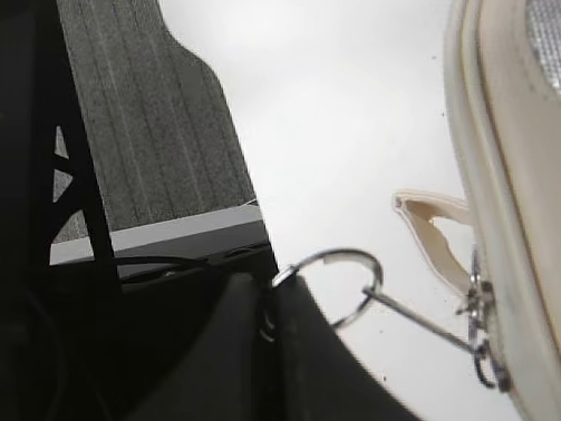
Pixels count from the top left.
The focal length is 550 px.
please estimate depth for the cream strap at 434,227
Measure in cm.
27.4
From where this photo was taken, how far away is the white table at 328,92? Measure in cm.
31.7
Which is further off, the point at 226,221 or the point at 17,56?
point at 226,221
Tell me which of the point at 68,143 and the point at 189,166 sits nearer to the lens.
point at 68,143
